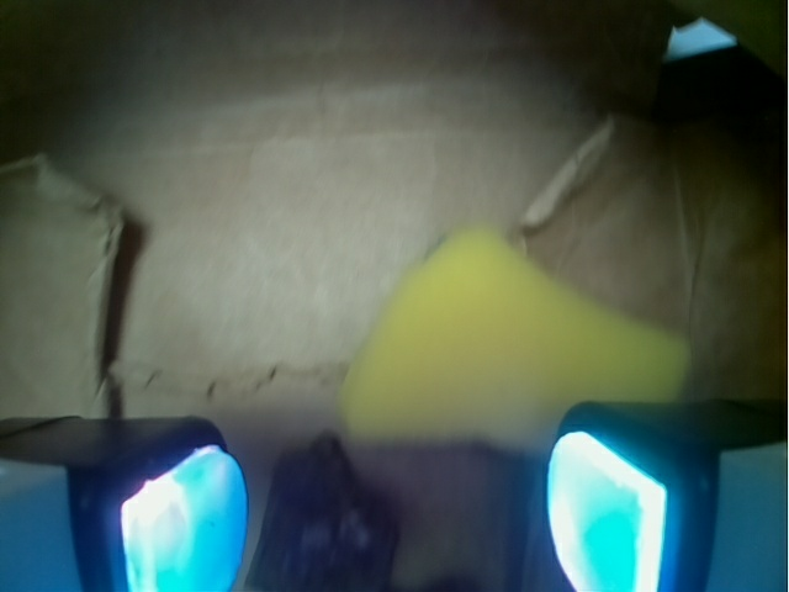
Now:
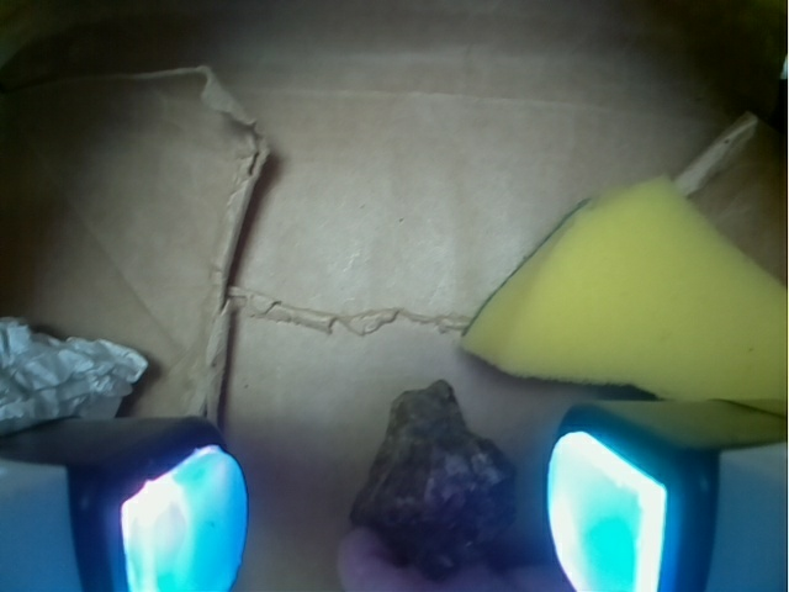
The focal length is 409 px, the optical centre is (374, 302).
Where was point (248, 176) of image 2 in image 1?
[104, 256]
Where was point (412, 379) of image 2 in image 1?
[299, 433]
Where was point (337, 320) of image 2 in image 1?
[217, 383]
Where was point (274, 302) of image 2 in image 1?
[154, 373]
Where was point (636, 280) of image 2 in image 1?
[468, 333]
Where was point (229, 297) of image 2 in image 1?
[107, 376]
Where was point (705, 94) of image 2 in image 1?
[573, 99]
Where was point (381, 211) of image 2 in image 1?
[249, 267]
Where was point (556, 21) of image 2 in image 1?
[404, 47]
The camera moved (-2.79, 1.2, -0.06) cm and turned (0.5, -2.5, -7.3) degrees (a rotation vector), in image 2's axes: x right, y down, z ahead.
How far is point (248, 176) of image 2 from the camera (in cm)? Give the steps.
Match in image 1: (104, 256)
Lens distortion: too large to triangulate
Depth: about 9.9 cm
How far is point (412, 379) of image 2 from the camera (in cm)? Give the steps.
Match in image 1: (299, 433)
Lens distortion: small
Without the rotation = (299, 433) rotated by (-0.5, 2.5, 7.3) degrees = (301, 426)
Parallax in x = 301 - 412 = -111 px
Pixels from centre = 301 - 374 = -73 px
Depth = (focal length * move right - pixels from centre * move ahead) / parallax = (409 * (-2.79) - (-73) * (-0.06)) / (-111) = (-1141.11 - 4.38) / (-111) = -1145.49 / (-111) = 10.3 cm
